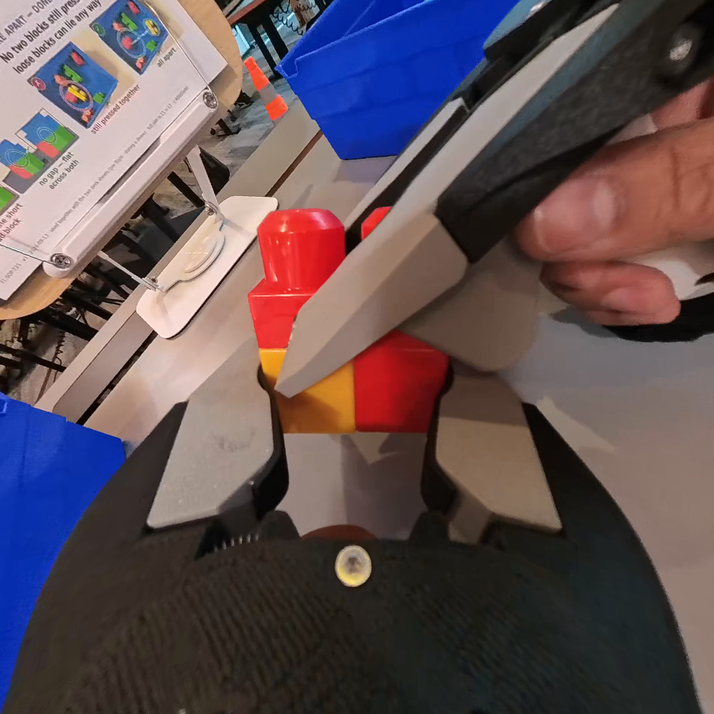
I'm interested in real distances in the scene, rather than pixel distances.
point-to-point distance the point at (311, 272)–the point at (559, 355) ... 13.8 cm
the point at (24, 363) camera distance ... 293.7 cm
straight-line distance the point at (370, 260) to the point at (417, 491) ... 13.1 cm
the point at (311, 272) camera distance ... 8.8 cm
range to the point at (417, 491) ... 15.6 cm
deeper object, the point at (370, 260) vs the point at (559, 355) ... the point at (559, 355)
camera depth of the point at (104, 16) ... 23.1 cm
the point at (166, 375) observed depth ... 32.2 cm
